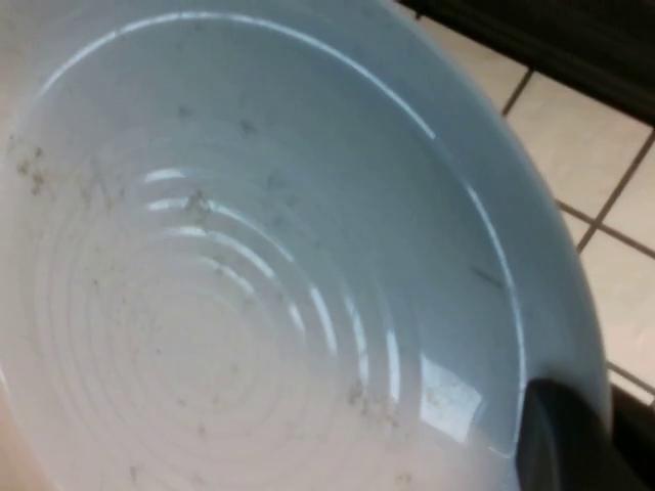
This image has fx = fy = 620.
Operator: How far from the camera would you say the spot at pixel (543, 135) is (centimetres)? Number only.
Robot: 20.2
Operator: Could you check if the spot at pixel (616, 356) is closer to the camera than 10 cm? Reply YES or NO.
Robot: NO
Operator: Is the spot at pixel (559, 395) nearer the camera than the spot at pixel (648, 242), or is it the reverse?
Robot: spot at pixel (559, 395)
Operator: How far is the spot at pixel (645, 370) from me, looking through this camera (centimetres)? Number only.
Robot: 19.8
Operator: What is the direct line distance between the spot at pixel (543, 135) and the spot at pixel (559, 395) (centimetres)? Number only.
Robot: 11.9
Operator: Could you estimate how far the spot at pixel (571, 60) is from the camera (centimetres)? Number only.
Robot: 19.4
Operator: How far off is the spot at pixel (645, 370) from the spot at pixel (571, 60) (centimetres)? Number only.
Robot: 10.1
